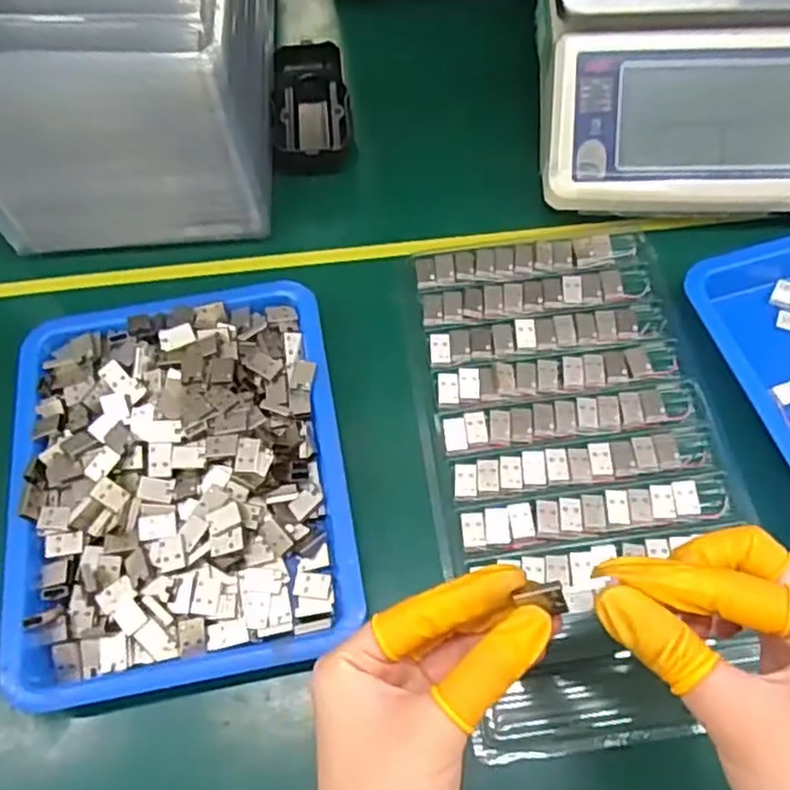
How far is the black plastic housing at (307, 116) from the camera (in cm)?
51.9
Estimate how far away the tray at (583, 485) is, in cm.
39.6
